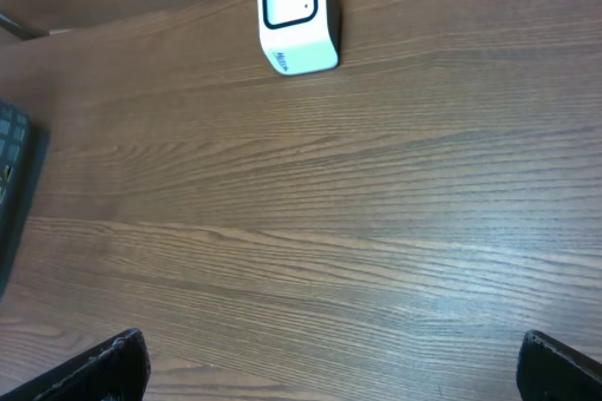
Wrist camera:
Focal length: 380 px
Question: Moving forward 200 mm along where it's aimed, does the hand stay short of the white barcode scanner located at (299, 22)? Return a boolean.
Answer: True

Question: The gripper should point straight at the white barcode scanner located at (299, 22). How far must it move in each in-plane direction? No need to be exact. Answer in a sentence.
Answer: Move 39 mm to the left and 86 mm up to align with the white barcode scanner located at (299, 22).

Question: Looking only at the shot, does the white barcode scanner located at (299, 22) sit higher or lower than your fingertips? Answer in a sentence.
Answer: In the shot, the white barcode scanner located at (299, 22) appears higher than the fingertips.

